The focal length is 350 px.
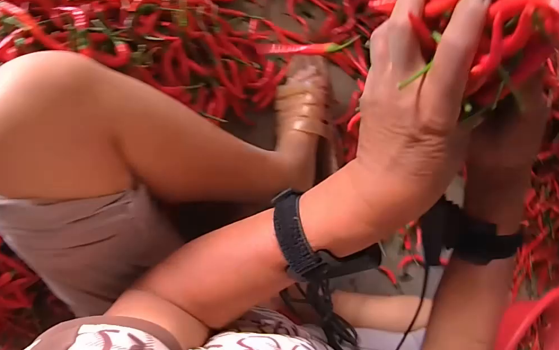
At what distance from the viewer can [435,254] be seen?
0.322 meters

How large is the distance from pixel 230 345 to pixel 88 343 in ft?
0.370

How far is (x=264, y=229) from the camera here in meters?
0.253

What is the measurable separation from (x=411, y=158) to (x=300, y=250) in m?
0.096

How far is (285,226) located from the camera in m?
0.243

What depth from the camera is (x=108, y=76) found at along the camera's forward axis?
24.4cm

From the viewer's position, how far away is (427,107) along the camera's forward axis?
0.186 metres

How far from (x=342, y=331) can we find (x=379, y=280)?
199 millimetres

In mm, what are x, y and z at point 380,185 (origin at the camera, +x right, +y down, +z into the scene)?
(66, 6, 219)

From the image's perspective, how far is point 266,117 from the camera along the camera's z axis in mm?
562

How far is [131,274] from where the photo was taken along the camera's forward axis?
294 millimetres

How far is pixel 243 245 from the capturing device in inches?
10.03

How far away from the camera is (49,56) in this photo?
0.684 ft

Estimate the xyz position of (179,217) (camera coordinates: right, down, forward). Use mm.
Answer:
(-122, 52, 412)

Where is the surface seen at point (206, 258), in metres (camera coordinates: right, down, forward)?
(-0.055, 0.064, 0.259)
